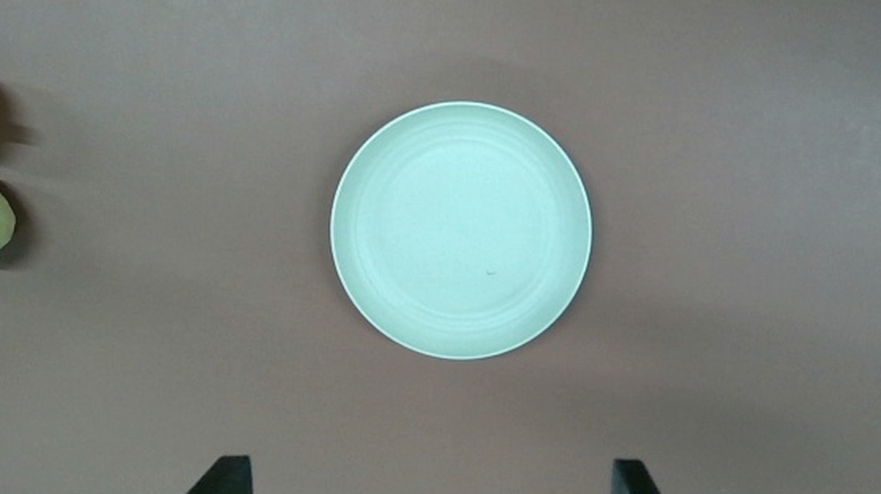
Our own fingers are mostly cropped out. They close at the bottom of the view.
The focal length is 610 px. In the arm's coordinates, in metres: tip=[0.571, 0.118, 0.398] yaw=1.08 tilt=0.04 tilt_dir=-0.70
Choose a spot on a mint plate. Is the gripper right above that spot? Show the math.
Mint plate: pixel (461, 229)
Spot straight below the gripper: (465, 250)
Error right in the picture ~ -0.002 m
Error up in the picture ~ 0.019 m
Picture right, in the arm's axes = (cos(yaw), sin(yaw)) = (cos(1.08), sin(1.08)) = (0.471, 0.882)
Picture up, in the arm's axes = (-sin(yaw), cos(yaw)) = (-0.882, 0.471)
Move = error right * picture right + error up * picture up = -0.002 * (0.471, 0.882) + 0.019 * (-0.882, 0.471) = (-0.018, 0.007) m
Target = tip + move = (0.571, 0.118) + (-0.018, 0.007) = (0.553, 0.125) m
Distance to move = sqrt((-0.018)**2 + 0.007**2) = 0.019 m
Lined up (within 0.02 m)? 0.019 < 0.02, so yes
